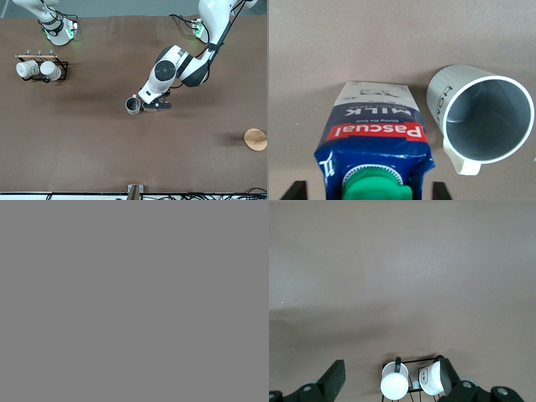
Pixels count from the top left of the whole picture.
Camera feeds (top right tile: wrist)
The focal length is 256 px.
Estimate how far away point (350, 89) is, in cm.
25.9
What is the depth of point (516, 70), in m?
0.306
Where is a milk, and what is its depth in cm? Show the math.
Pixel: (373, 161)
Opposite edges: (321, 170), (430, 170)
Apparent size = 430 − 321 = 109 px
True size ≈ 5.6 cm
Depth = focal length × true size ÷ apparent size = 256 × 5.6 ÷ 109 = 13.2 cm
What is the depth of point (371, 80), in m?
0.305
